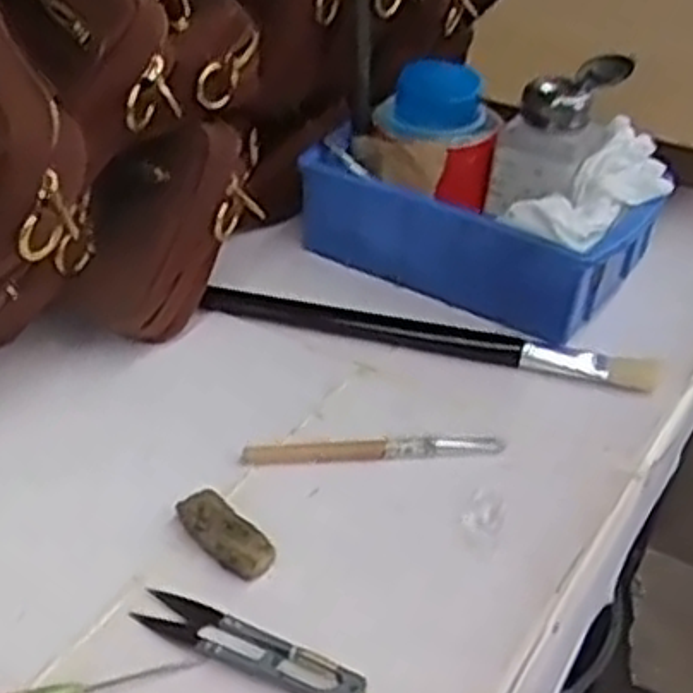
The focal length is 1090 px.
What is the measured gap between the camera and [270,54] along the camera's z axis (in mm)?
683

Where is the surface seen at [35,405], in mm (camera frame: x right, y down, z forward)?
(-162, 31, 566)

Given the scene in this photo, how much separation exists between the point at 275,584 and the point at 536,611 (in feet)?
0.37

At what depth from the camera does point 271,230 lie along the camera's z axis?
2.370 feet

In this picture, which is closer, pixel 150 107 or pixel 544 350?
pixel 150 107

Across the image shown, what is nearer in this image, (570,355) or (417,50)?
(570,355)

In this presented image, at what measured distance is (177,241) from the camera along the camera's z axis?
0.59 meters

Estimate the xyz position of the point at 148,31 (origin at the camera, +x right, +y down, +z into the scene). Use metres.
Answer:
(-0.093, -0.147, 0.515)

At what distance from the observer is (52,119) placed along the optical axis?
0.47 metres

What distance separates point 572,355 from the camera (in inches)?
24.01

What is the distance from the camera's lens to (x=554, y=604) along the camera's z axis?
467mm

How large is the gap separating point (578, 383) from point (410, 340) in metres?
0.10

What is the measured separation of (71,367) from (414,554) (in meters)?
0.22

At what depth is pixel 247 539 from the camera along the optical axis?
1.559 feet

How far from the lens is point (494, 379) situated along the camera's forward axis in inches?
23.62

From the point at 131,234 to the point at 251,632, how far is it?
0.816 ft

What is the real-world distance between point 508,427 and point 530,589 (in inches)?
4.17

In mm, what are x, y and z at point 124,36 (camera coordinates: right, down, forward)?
(-102, -141, 503)

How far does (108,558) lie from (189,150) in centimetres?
22.1

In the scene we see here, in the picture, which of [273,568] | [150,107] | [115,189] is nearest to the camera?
[273,568]

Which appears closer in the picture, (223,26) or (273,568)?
(273,568)

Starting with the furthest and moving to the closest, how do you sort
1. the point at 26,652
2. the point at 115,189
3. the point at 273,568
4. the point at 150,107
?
1. the point at 115,189
2. the point at 150,107
3. the point at 273,568
4. the point at 26,652

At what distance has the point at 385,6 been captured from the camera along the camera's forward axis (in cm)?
68.8
